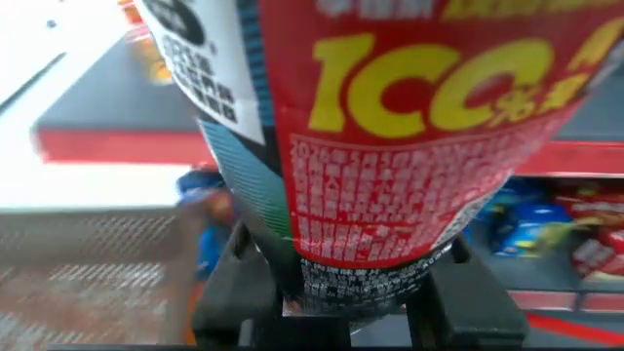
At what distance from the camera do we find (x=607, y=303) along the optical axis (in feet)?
1.945

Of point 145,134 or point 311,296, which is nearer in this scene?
point 311,296

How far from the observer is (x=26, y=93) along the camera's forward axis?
1399mm

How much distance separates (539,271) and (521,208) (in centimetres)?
13.8

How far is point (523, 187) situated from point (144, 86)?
65.6 cm

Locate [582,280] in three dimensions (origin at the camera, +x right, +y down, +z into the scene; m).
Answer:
(0.511, 0.191, 0.592)

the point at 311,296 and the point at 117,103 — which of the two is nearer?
the point at 311,296

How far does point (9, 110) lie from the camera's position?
1.324m

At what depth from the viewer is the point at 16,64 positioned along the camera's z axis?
1353 mm

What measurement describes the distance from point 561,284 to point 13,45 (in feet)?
6.730

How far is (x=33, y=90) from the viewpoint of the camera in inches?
56.33

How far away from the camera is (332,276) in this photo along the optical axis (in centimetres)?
6.6

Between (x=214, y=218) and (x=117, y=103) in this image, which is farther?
(x=214, y=218)

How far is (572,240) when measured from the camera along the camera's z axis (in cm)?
64.4

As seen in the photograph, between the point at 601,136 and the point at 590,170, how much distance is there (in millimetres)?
37

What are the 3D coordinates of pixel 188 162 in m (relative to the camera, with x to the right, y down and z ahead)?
(-0.131, -0.018, 0.339)

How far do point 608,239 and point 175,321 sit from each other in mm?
691

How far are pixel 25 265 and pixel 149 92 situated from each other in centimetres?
22.5

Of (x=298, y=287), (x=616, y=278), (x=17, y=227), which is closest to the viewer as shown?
(x=298, y=287)

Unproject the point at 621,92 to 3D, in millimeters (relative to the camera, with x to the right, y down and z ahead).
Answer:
(385, -108, 391)

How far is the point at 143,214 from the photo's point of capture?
0.335 m

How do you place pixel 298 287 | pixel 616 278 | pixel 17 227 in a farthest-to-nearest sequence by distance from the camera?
pixel 616 278 > pixel 17 227 > pixel 298 287

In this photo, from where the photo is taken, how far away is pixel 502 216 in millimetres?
623
